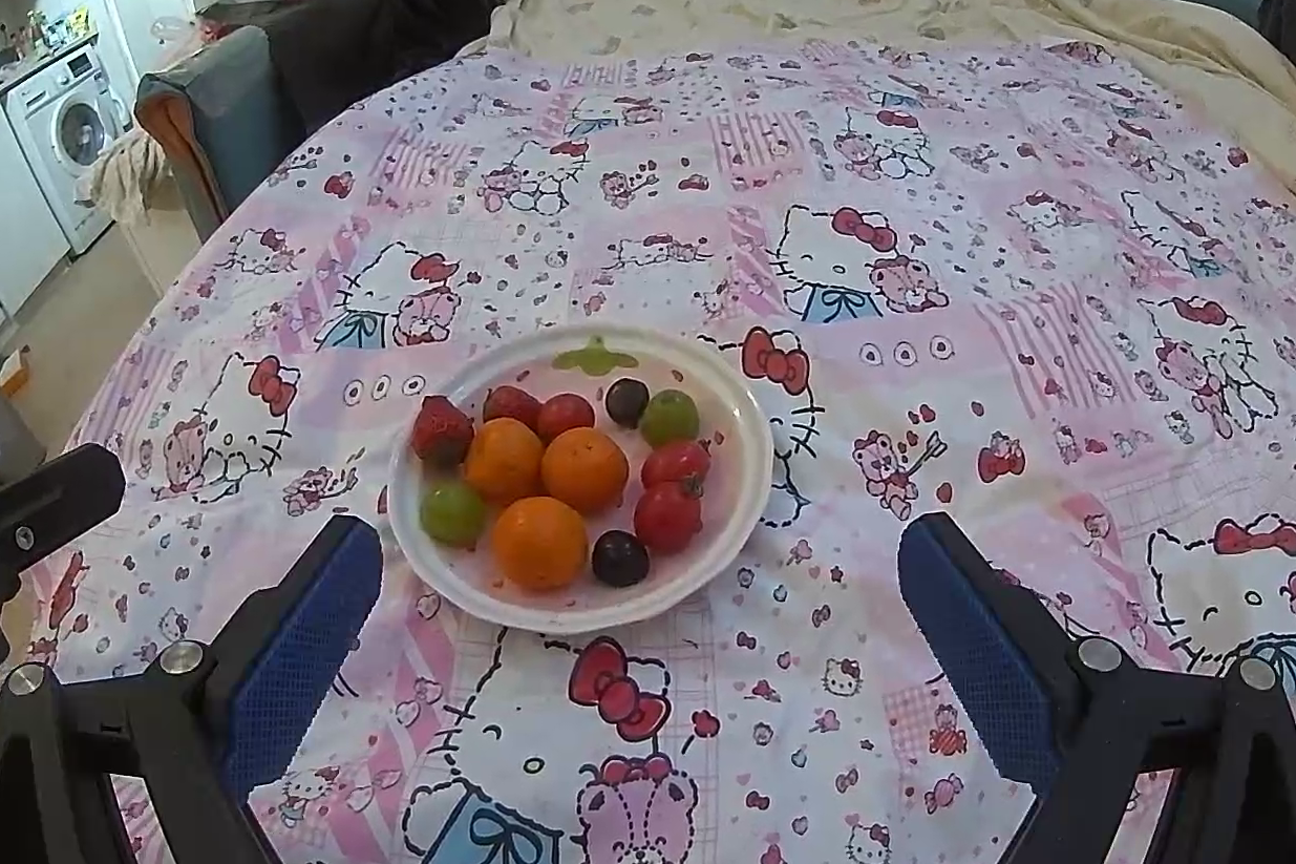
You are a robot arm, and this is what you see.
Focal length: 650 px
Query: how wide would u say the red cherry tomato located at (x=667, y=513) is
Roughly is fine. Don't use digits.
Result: Three centimetres
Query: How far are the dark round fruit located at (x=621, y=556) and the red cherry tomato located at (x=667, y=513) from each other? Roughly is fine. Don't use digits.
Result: Three centimetres
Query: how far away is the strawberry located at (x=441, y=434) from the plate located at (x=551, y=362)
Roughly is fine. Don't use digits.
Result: Nine centimetres
